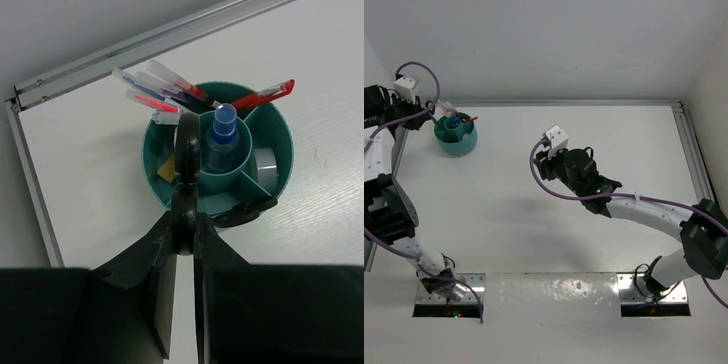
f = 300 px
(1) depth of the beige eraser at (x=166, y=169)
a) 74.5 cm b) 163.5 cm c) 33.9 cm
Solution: c)
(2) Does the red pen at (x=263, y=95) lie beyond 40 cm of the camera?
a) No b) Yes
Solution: a)
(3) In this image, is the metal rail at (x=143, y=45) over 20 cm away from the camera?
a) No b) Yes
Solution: b)
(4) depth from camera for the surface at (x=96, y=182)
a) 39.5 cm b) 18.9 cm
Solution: a)
